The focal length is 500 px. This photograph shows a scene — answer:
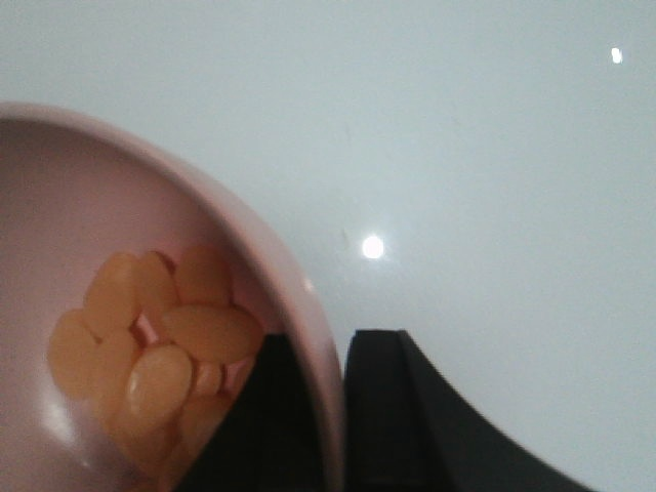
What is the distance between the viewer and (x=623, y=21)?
0.47 meters

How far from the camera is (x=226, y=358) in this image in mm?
141

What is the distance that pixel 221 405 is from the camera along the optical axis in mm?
138

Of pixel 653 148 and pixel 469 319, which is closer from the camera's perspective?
pixel 469 319

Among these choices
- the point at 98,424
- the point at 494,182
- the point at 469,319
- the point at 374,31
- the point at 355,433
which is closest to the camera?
the point at 355,433

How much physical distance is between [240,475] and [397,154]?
364 mm

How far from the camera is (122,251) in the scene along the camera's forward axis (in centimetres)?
14.6

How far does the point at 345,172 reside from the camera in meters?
0.41

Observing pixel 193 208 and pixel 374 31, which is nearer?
pixel 193 208

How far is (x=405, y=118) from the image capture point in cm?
43.2

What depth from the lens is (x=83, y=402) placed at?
0.501 feet

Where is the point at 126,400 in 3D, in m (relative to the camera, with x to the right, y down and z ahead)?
(-0.057, 0.048, 0.146)

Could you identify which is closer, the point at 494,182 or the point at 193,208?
the point at 193,208

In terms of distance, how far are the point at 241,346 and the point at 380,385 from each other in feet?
0.19

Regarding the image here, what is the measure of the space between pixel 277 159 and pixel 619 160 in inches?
10.56

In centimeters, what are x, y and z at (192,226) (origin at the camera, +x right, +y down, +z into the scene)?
(-3.7, -0.2, 13.9)

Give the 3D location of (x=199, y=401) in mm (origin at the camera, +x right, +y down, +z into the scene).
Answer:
(-35, 47, 142)

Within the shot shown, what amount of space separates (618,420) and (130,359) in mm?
281

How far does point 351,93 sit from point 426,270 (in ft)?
0.61

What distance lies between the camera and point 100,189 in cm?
13.2

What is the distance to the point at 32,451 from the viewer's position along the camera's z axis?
0.15 meters

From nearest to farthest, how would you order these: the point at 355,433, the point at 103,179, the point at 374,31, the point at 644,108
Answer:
1. the point at 355,433
2. the point at 103,179
3. the point at 644,108
4. the point at 374,31

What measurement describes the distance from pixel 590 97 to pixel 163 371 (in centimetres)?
42.1
